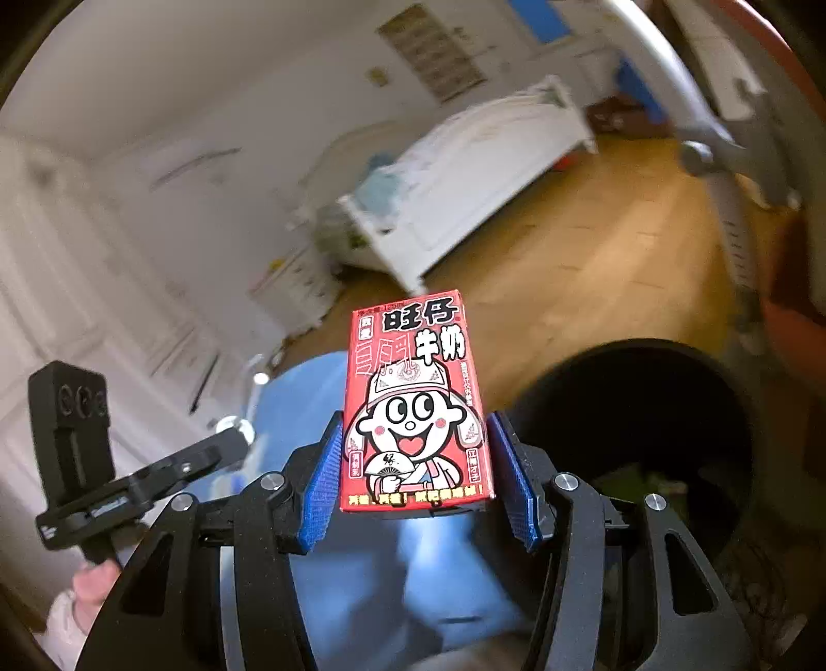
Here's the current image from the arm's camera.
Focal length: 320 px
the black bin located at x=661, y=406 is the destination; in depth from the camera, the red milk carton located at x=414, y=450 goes farther
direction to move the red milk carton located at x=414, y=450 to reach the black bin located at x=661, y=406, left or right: right
